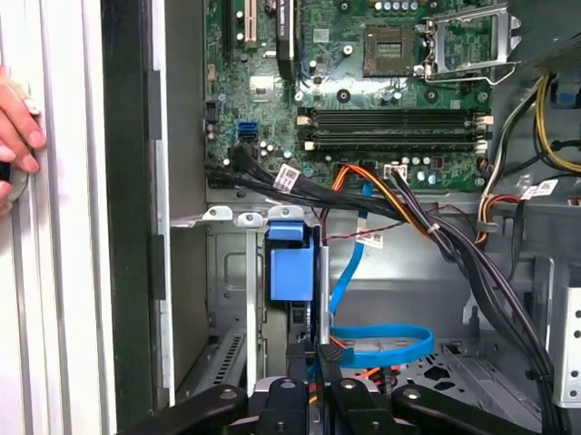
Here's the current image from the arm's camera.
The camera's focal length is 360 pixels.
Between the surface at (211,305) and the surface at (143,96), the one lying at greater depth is the surface at (211,305).
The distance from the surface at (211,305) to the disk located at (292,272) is 184mm.
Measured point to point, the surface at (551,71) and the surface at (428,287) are 205mm apart.
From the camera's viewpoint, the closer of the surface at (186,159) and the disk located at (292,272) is the disk located at (292,272).
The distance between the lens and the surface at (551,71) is 282mm.
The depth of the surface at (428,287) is 337mm.
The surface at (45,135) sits 340mm from the camera.
